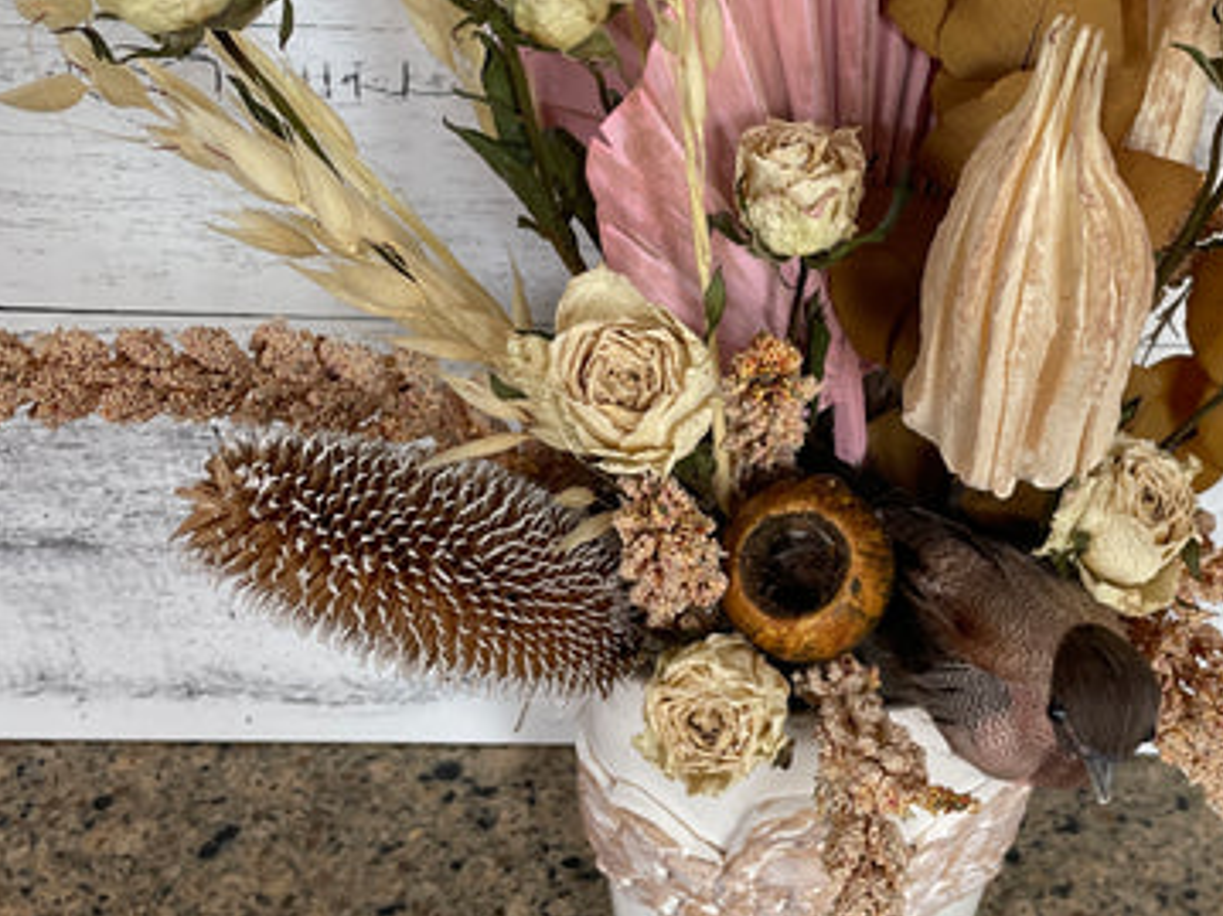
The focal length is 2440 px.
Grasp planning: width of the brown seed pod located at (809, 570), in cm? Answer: Something like 3.9 centimetres.
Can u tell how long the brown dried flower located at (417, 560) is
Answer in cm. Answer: 9.8 centimetres.
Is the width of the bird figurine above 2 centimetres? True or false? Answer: True.
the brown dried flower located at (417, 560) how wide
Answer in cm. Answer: Roughly 4.2 centimetres.
